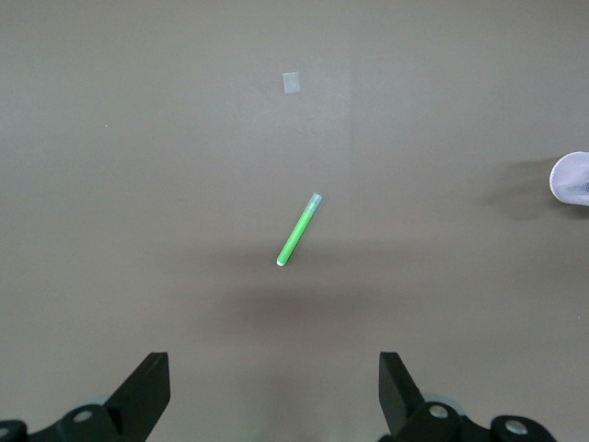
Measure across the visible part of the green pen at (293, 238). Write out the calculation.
Physical span: about 13.2 cm
Edges: (279, 265), (318, 195)
Span in pixels = sqrt((318 - 279)^2 + (265 - 195)^2) = 80 px
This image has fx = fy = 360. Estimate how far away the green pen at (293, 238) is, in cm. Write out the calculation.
Depth = focal length * physical span / span in pixels = 360 * 13.2 / 80 = 59.4 cm
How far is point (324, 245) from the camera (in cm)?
59.1
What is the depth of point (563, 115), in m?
0.54
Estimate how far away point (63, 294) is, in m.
0.62
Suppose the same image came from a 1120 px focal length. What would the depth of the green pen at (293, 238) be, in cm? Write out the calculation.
Depth = focal length * physical span / span in pixels = 1120 * 13.2 / 80 = 184.8 cm
